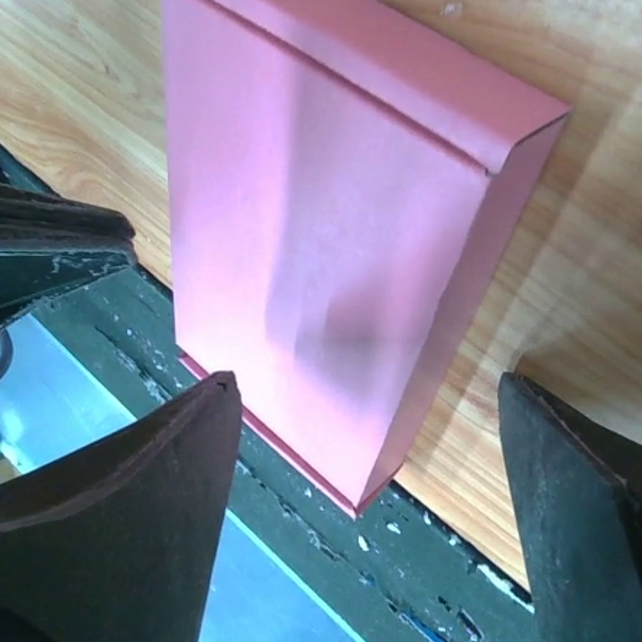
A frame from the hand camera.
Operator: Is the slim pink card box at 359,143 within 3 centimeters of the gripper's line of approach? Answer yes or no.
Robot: No.
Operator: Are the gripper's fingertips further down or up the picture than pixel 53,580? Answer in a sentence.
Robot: The gripper's fingertips are further up in the picture.
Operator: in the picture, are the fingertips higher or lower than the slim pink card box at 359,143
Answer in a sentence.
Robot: In the picture, the fingertips appear lower than the slim pink card box at 359,143.
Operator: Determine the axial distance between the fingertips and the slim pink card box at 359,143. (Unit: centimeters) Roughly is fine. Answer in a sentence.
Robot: The remaining forward travel before the fingers are even with the slim pink card box at 359,143 is 1 centimeter.
